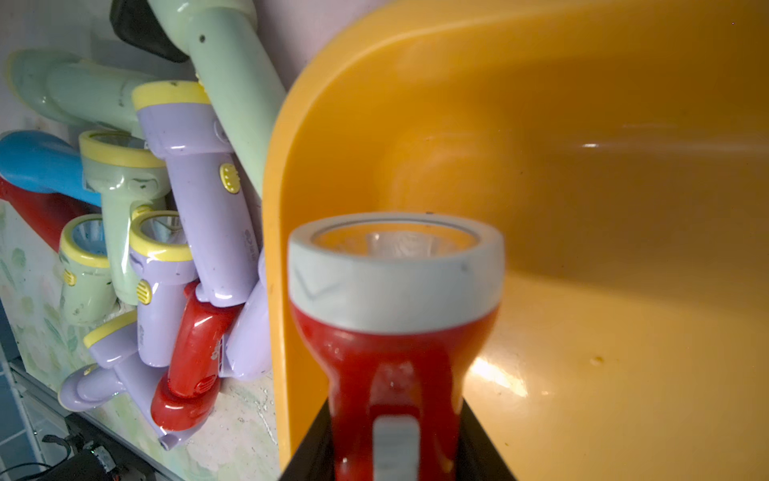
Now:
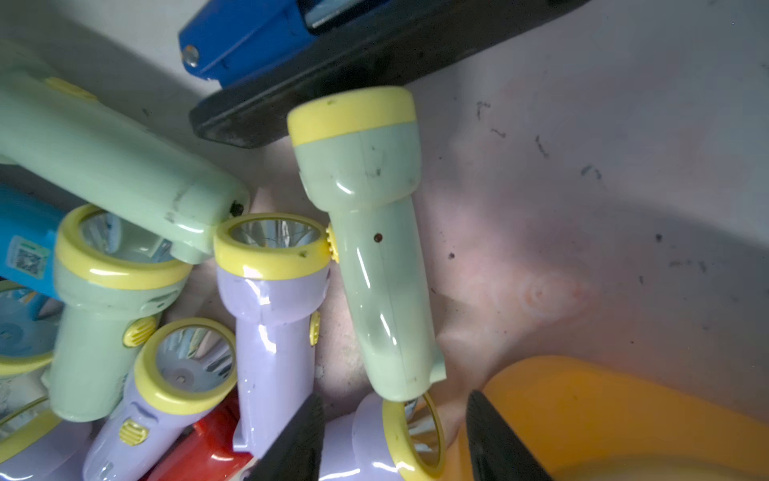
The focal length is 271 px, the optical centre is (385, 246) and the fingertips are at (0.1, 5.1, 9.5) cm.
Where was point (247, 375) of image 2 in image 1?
[181, 211]
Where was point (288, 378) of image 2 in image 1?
[206, 210]
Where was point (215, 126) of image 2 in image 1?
[122, 25]
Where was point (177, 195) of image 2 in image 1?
[122, 86]
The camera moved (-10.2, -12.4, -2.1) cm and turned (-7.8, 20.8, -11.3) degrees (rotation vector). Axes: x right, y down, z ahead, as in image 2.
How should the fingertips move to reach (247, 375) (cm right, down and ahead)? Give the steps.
In image 1: (181, 211)
Lens distortion: small
Corrected for the turn = (181, 211) rotated by (7.8, -20.8, 11.3) degrees = (-39, 69)
Shift in y = 69 - 375 = -306 px
Pixels from centre = 69 - 246 = -177 px
Depth = (focal length × move down - pixels from centre × move ahead) / shift = (271 × (-12.4) - (-177) × (-2.1)) / (-306) = (-3360.4 - 371.7) / (-306) = -3732.1 / (-306) = 12.2 cm
Right of the camera ≈ -6.3 cm
Down from the camera ≈ 5.4 cm
Offset = (right, down, depth) - fingertips = (-6.3, 5.4, 12.2) - (0.1, 5.1, 9.5) = (-6.4, 0.3, 2.7) cm
Between the fingers? no
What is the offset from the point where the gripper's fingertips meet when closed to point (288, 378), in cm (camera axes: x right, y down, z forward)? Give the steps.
In image 1: (206, 210)
Lens distortion: small
Corrected for the turn = (206, 210) rotated by (7.8, -20.8, 11.3) degrees = (16, 82)
Shift in y = 82 - 378 = -296 px
Pixels from centre = 82 - 246 = -164 px
Depth = (focal length × move down - pixels from centre × move ahead) / shift = (271 × (-12.4) - (-164) × (-2.1)) / (-296) = (-3360.4 - 344.4) / (-296) = -3704.8 / (-296) = 12.5 cm
Right of the camera ≈ -4.5 cm
Down from the camera ≈ 5.7 cm
Offset = (right, down, depth) - fingertips = (-4.5, 5.7, 12.5) - (0.1, 5.1, 9.5) = (-4.6, 0.6, 3.0) cm
Between the fingers? no
